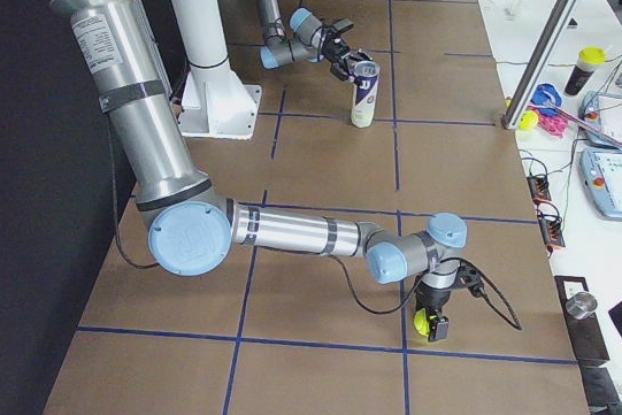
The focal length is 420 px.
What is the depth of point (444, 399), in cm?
94.6
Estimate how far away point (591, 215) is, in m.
1.361
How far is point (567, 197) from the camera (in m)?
1.397
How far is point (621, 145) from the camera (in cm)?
147.5
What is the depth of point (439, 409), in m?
0.934
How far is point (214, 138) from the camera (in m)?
1.410
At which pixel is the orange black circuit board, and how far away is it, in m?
(538, 184), 1.381 m
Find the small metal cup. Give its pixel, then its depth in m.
(582, 305), 1.085 m
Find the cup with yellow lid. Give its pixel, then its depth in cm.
(589, 58), 156.4 cm
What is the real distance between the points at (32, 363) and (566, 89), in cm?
202.3
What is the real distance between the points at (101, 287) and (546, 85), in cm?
176.8
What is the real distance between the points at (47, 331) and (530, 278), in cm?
125.1
